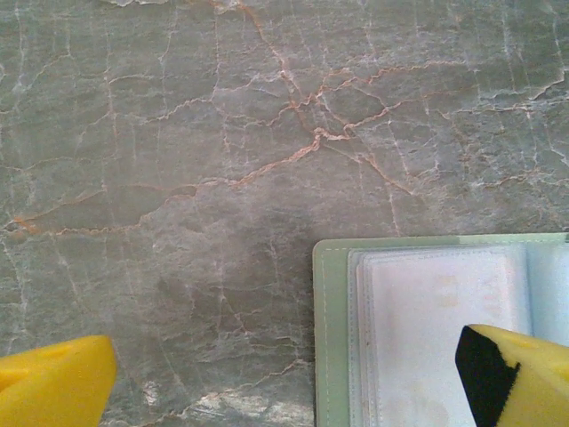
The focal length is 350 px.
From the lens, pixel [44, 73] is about 14 centimetres away.
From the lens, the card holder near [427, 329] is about 13 centimetres away.
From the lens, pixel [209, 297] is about 14 centimetres away.
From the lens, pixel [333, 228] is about 14 centimetres away.
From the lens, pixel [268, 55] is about 14 centimetres away.
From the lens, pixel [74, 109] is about 14 centimetres away.
